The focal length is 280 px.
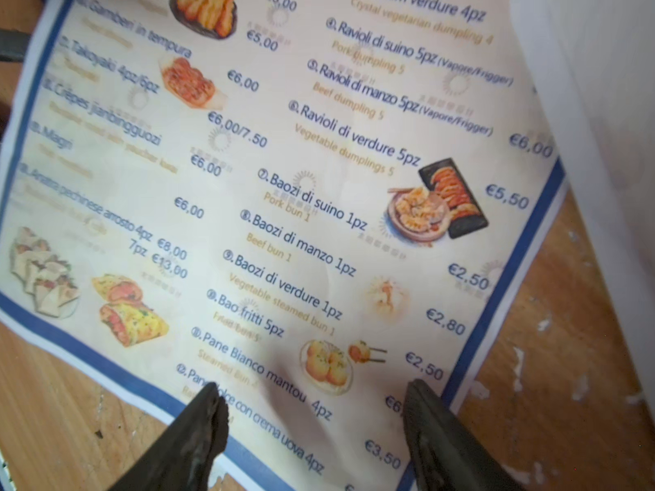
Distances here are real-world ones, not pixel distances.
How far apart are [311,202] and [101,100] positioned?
11.2cm

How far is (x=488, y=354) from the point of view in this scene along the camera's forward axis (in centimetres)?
9.8

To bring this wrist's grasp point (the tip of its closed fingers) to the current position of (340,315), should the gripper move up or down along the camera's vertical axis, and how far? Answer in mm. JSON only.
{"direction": "up", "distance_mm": 23}

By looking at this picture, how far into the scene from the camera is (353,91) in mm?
107

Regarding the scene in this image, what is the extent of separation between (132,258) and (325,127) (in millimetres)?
104

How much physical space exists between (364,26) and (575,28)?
7.0cm

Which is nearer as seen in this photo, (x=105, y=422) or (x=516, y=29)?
(x=516, y=29)

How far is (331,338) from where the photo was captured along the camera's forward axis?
10.9 cm

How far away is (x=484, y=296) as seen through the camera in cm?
9.8

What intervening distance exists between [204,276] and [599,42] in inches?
6.37

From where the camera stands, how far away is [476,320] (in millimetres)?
98

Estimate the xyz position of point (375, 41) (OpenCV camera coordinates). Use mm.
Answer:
(18, -74, 106)

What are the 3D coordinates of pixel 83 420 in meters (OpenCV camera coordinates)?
(-0.128, 0.085, 0.139)

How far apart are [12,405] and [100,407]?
0.069 metres

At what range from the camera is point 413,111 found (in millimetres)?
103

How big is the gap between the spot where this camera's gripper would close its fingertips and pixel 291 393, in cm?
2.2

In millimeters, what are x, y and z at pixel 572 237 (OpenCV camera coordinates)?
(79, -3, 92)

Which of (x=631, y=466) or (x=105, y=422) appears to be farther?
(x=105, y=422)

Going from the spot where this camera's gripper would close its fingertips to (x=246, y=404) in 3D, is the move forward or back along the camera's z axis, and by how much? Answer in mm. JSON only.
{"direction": "forward", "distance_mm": 21}

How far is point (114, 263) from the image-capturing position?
12.6 centimetres

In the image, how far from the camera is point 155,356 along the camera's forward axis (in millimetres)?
125

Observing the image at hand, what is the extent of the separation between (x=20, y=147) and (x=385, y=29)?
0.186 m

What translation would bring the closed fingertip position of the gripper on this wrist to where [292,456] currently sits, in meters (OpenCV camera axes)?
(-0.011, 0.031, 0.017)

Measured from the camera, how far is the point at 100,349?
0.132 meters

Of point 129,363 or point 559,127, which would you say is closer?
point 559,127
